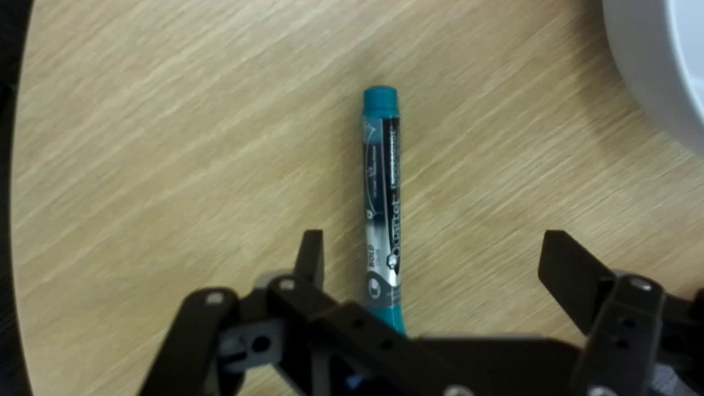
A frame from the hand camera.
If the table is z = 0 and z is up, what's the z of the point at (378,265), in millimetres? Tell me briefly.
Relative to the table, the height of the point at (378,265) is 19 millimetres.
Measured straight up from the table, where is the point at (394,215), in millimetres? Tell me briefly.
Relative to the table, the height of the point at (394,215) is 17 millimetres.
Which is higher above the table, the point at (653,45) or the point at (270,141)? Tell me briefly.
Of the point at (653,45) and the point at (270,141), the point at (653,45) is higher.
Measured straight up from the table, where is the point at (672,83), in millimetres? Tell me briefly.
Measured up from the table, the point at (672,83) is at 36 millimetres.
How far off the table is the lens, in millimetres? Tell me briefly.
The lens's height over the table is 171 millimetres.
